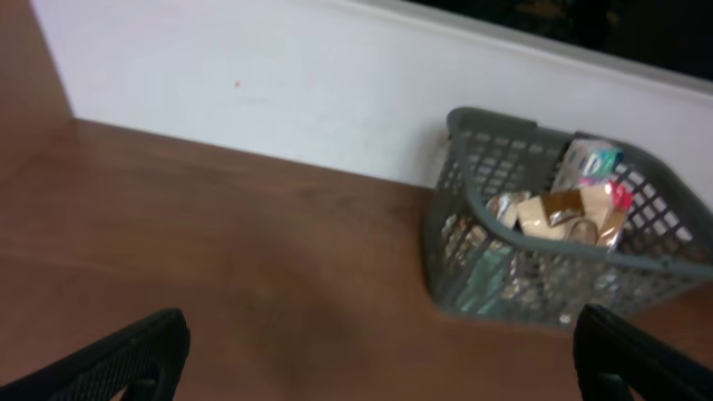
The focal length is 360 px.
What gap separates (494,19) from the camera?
0.699m

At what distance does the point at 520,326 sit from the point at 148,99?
0.870m

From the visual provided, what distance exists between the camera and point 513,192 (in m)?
0.741

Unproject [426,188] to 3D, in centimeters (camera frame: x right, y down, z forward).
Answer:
(16.3, -3.0, 89.1)

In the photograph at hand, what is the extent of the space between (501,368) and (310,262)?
37.7 cm

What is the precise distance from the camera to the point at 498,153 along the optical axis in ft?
2.220

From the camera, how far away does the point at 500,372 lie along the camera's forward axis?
1.971ft

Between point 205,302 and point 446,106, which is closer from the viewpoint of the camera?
point 205,302

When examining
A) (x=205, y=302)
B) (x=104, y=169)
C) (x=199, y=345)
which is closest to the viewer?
(x=199, y=345)

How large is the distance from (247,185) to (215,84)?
0.213 metres

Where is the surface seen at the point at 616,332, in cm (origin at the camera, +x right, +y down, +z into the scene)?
(5.5, 2.8, 7.7)

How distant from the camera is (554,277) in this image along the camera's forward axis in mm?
526

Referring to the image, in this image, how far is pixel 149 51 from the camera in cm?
68.1

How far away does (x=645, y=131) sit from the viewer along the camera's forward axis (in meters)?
0.765

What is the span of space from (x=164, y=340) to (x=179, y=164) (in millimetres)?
767

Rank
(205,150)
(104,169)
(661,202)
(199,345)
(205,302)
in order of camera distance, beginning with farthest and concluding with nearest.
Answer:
(205,150)
(104,169)
(661,202)
(205,302)
(199,345)

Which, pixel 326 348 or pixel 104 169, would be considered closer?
pixel 326 348

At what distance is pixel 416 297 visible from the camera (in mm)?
666

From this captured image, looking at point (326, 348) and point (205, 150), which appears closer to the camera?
point (326, 348)

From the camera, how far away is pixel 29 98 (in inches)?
25.81

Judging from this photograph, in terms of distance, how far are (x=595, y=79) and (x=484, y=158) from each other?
0.881 feet

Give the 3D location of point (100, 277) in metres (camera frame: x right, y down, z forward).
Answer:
(-0.407, 0.121, 0.564)

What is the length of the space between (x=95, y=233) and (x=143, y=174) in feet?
0.516
